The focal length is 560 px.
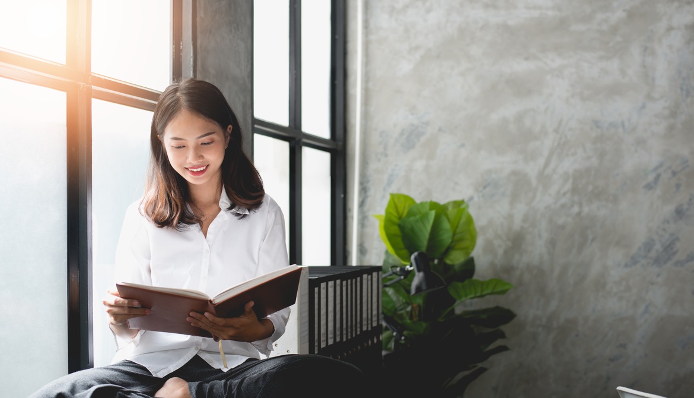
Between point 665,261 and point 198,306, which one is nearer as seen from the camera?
point 198,306

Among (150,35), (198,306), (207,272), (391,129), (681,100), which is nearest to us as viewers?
(198,306)

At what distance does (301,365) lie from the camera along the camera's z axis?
125 centimetres

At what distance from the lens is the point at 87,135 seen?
1705 millimetres

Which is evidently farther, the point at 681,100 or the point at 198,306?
the point at 681,100

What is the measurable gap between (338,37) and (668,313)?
235cm

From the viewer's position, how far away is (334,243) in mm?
3396

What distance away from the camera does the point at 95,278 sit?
1766 millimetres

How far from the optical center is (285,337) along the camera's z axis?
1751 millimetres

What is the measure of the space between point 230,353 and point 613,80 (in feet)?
7.98

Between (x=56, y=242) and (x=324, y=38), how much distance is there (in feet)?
6.99

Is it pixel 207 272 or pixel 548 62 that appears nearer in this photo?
pixel 207 272

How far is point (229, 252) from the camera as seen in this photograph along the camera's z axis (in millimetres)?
1530

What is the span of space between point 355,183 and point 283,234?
1.79 meters

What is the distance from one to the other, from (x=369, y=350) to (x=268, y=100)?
4.13ft

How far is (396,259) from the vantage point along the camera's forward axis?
2.87 metres

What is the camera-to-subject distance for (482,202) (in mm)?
3107

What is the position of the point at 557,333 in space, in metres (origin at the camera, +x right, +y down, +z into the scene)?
(1.11, 0.71, 2.97)

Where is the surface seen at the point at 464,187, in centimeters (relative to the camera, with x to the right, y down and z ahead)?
(66, -6, 314)

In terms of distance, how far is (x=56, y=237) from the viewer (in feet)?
5.41

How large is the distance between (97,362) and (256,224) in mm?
713

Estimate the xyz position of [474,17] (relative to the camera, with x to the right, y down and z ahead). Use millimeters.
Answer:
(714, -1017, 3154)

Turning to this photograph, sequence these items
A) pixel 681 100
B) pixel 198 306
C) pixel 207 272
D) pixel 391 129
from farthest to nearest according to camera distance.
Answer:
pixel 391 129, pixel 681 100, pixel 207 272, pixel 198 306
